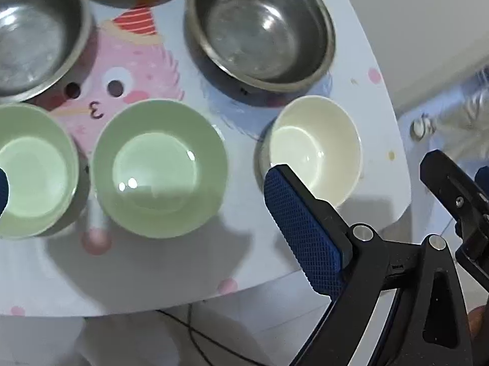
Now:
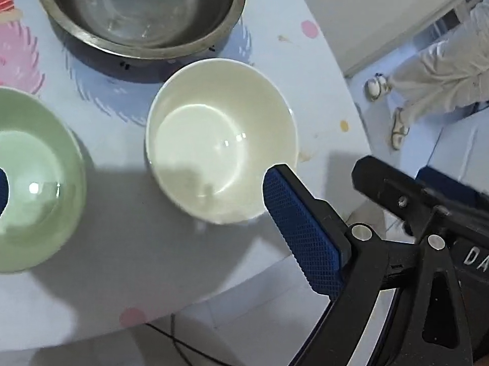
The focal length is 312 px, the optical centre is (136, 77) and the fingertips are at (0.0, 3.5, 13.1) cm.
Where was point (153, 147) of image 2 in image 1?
[267, 157]
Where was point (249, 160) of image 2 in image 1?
[323, 174]
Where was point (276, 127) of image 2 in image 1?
[347, 152]
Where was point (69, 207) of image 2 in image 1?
[209, 196]
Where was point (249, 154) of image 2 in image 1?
[324, 169]
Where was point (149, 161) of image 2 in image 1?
[261, 168]
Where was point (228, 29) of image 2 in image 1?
[322, 74]
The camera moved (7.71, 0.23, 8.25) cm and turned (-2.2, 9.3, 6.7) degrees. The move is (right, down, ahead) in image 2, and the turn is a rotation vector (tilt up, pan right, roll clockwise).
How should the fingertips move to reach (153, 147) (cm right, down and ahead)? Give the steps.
Match in image 1: (267, 157)
Lens distortion: too large to triangulate
Depth ≈ 21.8 cm
Right of the camera = (x - centre x) * depth / focal length = (153 - 136) * 21.8 / 312 = 1.2 cm
Down from the camera = (y - centre y) * depth / focal length = (147 - 77) * 21.8 / 312 = 4.9 cm
Offset = (right, down, depth) - fingertips = (1.2, 4.9, 21.8) - (0.0, 3.5, 13.1) = (1.2, 1.4, 8.7) cm
Is that point where the fingertips would close? no
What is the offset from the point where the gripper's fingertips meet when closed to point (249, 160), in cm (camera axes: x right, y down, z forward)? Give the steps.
Match in image 1: (323, 174)
Lens distortion: too large to triangulate
Depth ≈ 24.8 cm
Right of the camera ≈ 9.6 cm
Down from the camera ≈ 7.1 cm
Offset = (right, down, depth) - fingertips = (9.6, 7.1, 24.8) - (0.0, 3.5, 13.1) = (9.6, 3.6, 11.7) cm
Is that point where the fingertips would close? no
